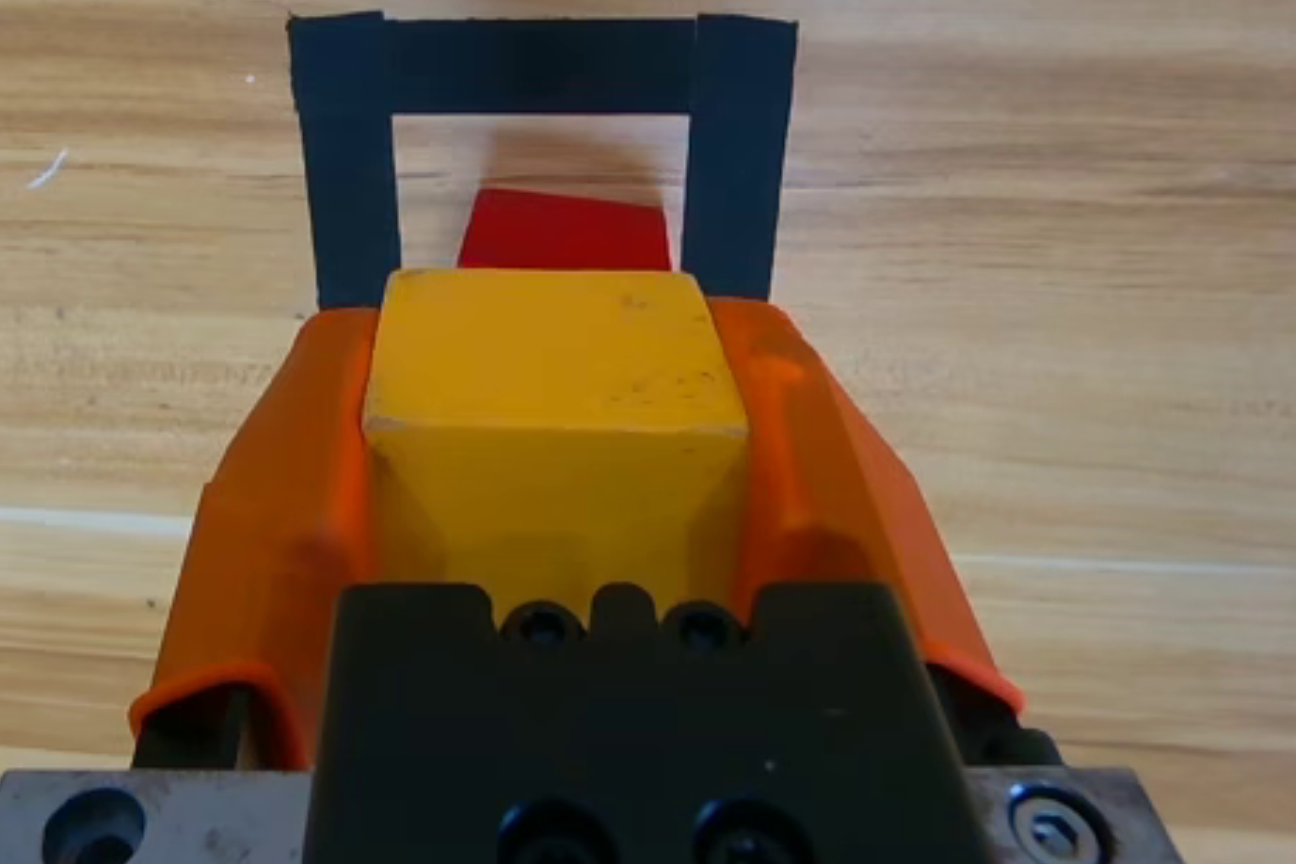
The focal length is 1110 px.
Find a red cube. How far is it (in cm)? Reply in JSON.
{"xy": [568, 230], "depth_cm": 22.8}
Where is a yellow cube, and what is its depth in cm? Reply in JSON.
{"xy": [554, 399], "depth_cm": 11.8}
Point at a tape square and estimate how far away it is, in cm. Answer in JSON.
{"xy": [343, 159], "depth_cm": 23.9}
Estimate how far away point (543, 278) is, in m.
0.138
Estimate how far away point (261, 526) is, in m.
0.102
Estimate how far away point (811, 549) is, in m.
0.101
